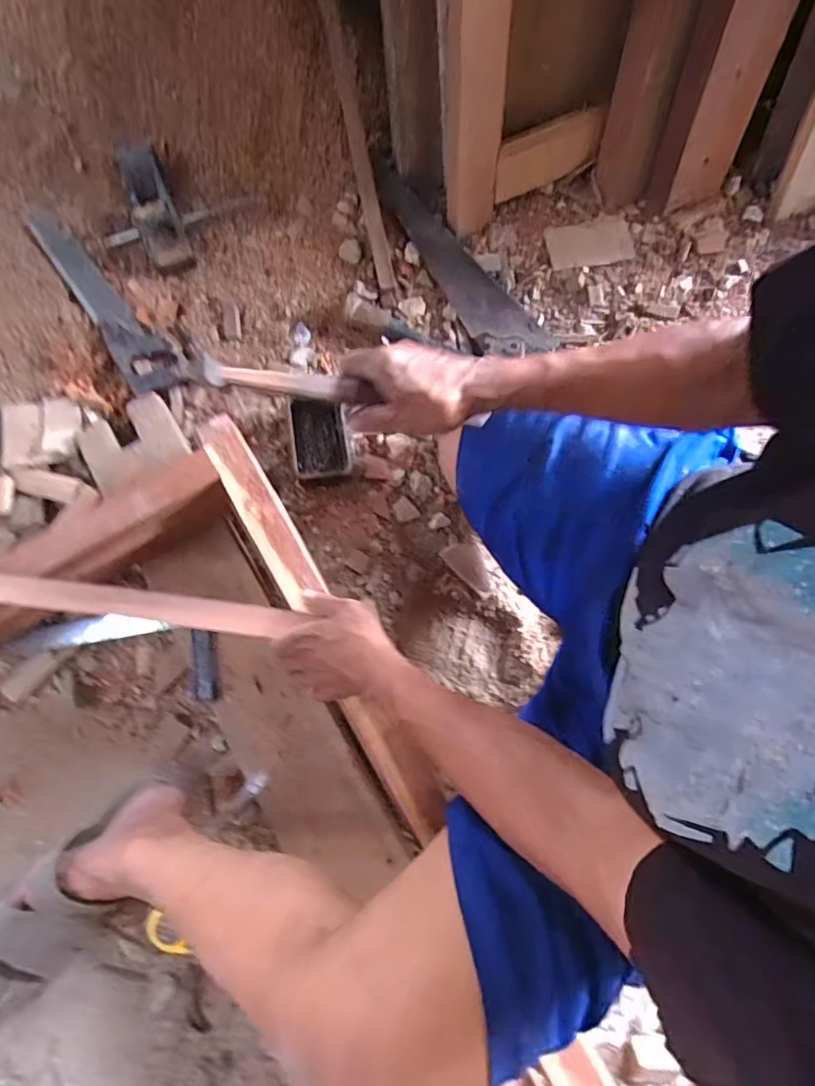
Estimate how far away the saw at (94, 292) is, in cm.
81.7
